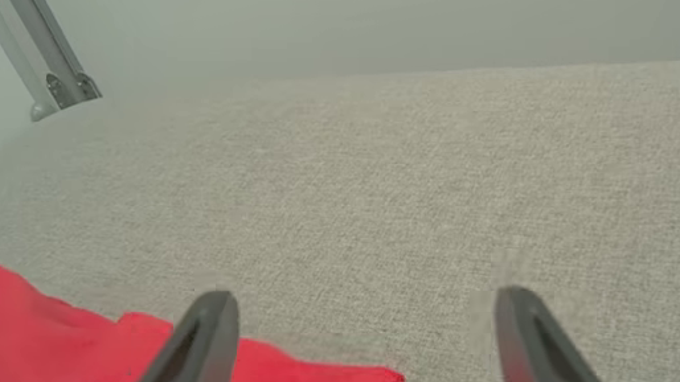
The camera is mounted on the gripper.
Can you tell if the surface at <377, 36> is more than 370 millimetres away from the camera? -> yes
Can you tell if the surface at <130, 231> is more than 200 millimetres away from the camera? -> yes
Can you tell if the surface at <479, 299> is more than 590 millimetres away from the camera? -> no
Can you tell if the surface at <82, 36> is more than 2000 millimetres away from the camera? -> no
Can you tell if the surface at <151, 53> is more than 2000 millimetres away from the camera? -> no
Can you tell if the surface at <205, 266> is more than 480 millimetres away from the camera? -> no
